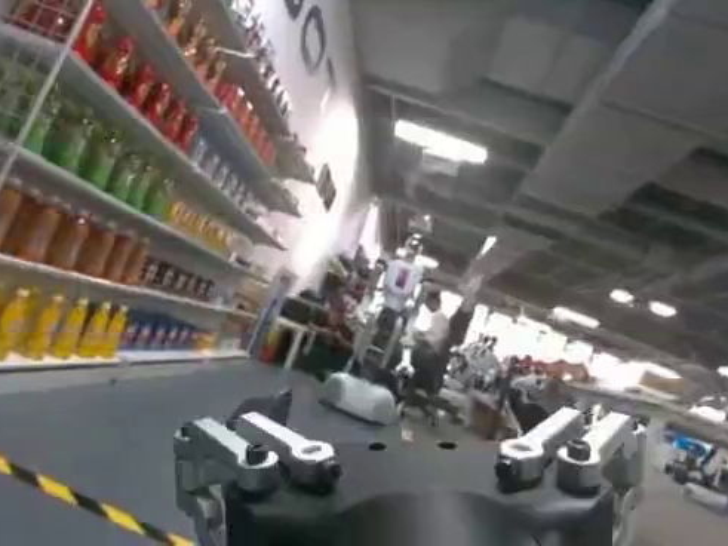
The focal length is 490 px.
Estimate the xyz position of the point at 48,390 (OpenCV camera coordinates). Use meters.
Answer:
(-1.214, 0.453, 1.908)

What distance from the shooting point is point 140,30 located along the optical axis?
171.2 cm

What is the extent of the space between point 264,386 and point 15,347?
2256mm

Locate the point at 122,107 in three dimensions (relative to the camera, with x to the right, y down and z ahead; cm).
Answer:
(-80.9, -55.3, 167.5)

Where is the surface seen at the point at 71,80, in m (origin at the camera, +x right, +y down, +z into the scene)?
(-0.878, -0.577, 1.507)

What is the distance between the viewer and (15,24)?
146.9 centimetres

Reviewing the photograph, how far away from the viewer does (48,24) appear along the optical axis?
1472 mm

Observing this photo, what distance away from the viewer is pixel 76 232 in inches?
70.15

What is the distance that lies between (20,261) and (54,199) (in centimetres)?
24.9

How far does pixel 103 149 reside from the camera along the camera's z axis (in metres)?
1.77

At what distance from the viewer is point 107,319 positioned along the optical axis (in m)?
2.24

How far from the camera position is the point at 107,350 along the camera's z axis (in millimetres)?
2293

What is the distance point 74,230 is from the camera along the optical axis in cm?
177.5

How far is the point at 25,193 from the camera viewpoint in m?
1.59

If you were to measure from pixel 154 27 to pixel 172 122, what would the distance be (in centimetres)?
49.1
